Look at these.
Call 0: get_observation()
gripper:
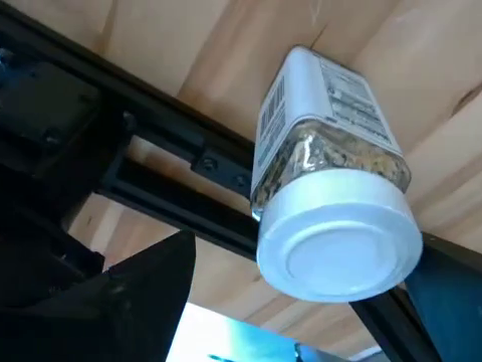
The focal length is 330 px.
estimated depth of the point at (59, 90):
14.1 cm
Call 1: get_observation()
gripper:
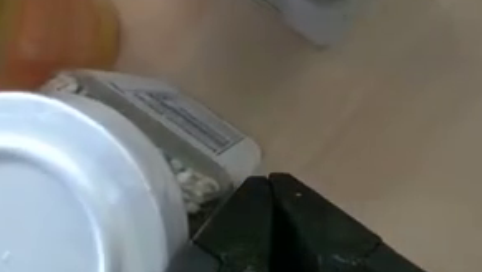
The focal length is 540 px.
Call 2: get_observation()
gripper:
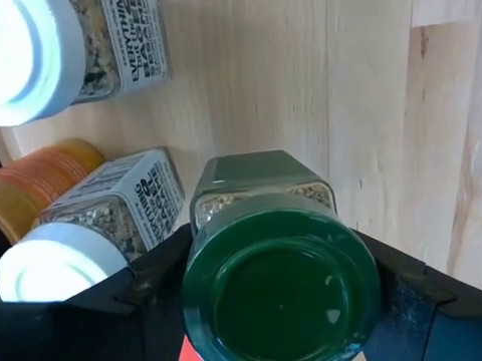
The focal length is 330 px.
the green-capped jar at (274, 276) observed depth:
7.3 cm
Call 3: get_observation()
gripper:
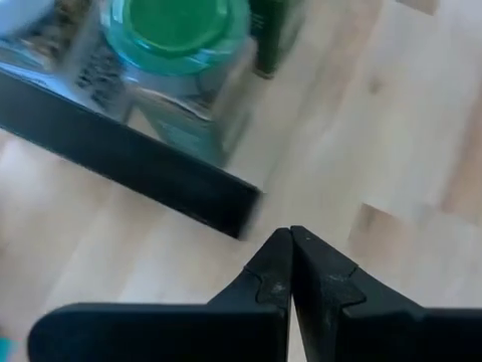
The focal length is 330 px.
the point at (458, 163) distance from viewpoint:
24.5 cm
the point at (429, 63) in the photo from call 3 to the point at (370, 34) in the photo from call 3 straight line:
5.4 cm
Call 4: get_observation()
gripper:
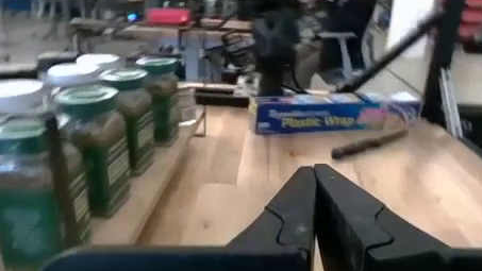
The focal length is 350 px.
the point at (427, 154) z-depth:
55.4 cm
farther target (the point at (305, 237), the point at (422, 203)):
the point at (422, 203)
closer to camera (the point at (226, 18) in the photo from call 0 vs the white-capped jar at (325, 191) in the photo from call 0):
the white-capped jar at (325, 191) in the photo from call 0
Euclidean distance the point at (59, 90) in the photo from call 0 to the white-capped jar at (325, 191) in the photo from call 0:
12.1 cm
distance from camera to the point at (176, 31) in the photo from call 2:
17.7 cm
